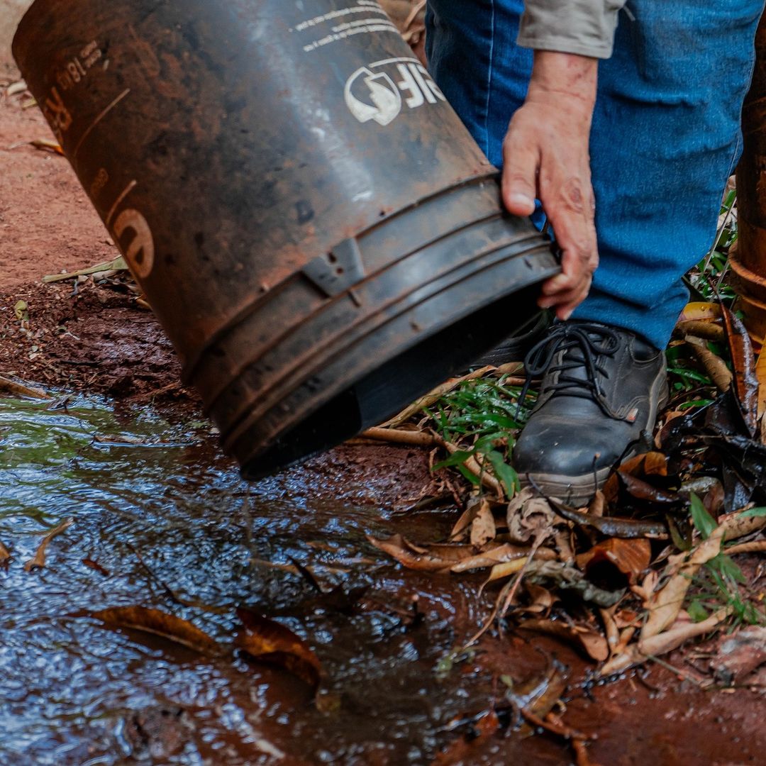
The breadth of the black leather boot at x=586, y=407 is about 0.122 m.
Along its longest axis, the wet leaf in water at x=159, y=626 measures 0.101 m.
